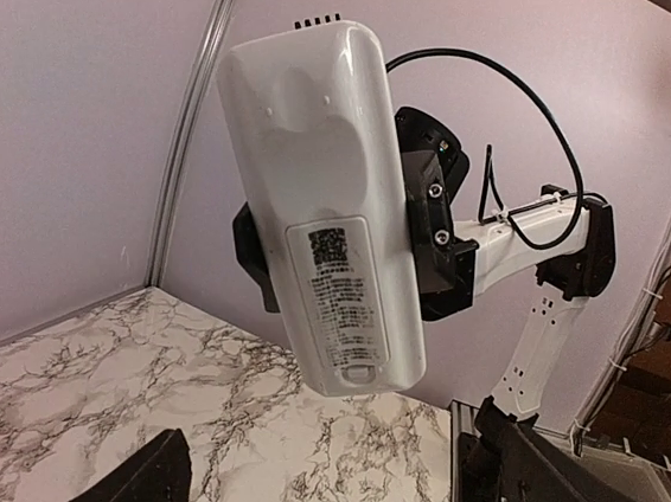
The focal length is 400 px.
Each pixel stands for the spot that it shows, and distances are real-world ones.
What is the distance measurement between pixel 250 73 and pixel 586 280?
1.423 feet

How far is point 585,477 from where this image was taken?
6.1cm

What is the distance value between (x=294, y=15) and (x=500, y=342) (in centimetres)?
77.3

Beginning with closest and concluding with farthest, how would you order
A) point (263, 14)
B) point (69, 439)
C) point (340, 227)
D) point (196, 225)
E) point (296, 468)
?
point (340, 227)
point (69, 439)
point (296, 468)
point (263, 14)
point (196, 225)

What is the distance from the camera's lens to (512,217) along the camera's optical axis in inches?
13.70

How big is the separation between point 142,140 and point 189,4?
0.969 ft

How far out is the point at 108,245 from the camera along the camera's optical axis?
71.6cm

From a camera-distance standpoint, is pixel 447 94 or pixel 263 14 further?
pixel 263 14

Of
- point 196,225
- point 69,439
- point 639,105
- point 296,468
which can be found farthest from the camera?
point 196,225

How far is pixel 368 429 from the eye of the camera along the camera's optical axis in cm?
61.4

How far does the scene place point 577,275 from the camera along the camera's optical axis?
1.311ft

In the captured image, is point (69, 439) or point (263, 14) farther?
point (263, 14)

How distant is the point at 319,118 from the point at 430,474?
59.4 cm

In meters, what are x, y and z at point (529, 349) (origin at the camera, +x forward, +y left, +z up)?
(0.467, -0.251, -0.129)

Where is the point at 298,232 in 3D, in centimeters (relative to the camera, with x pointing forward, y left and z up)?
(11.9, 1.1, 0.5)

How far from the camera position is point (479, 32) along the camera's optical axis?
0.63 m

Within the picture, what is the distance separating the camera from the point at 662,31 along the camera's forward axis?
0.51 meters

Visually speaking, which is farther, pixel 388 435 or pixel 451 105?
pixel 451 105

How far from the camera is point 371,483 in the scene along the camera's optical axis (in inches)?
19.38

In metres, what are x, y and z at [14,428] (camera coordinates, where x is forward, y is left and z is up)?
(0.353, 0.398, -0.220)

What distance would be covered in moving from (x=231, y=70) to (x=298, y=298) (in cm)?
7.4

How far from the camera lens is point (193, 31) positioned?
720 millimetres

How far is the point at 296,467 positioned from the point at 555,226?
436 mm
